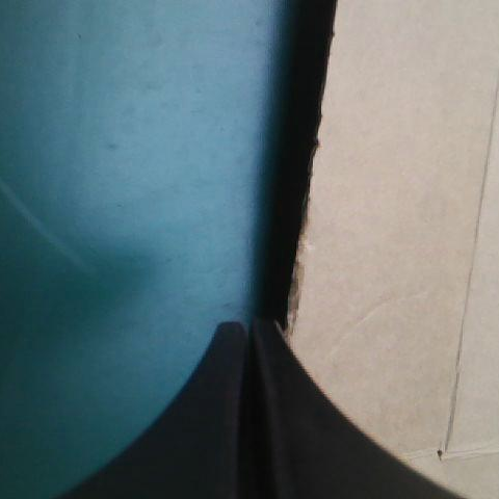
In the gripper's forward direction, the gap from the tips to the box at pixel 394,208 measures 4 inches.
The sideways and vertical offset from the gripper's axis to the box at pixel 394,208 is 2 inches to the right and 0 inches up.
